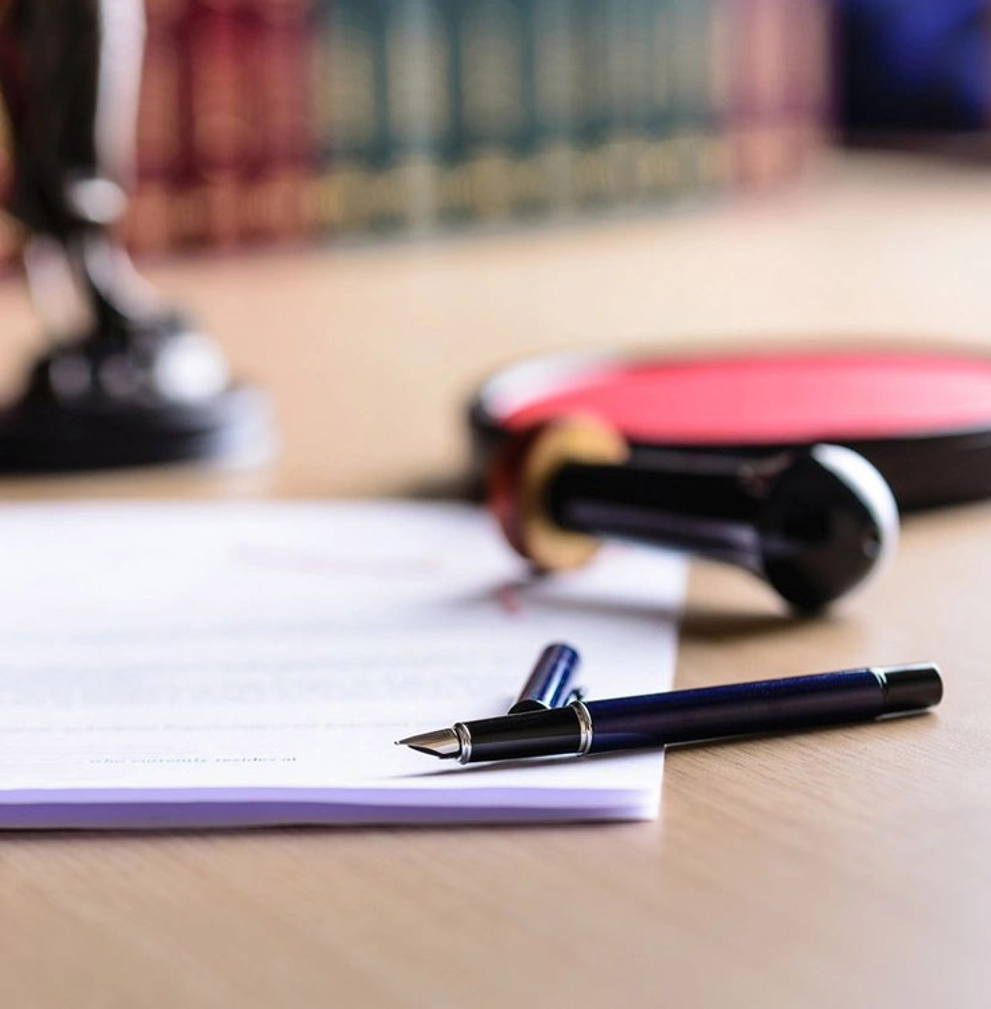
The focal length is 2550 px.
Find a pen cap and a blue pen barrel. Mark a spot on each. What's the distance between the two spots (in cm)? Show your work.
Pen cap: pixel (549, 680), depth ~ 57.8 cm
Blue pen barrel: pixel (736, 710), depth ~ 55.9 cm
Gap across the image ~ 4.1 cm
Depth gap = 57.8 - 55.9 = 1.9 cm
Straight-line distance = sqrt(gap across the image**2 + depth gap**2) = sqrt(4.1**2 + 1.9**2) = 4.5 cm
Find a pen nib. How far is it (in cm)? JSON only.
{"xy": [434, 743], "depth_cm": 53.7}
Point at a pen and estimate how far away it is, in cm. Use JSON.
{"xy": [688, 715], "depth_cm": 55.5}
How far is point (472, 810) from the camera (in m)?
0.528
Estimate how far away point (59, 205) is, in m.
0.856
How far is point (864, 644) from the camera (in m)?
0.637
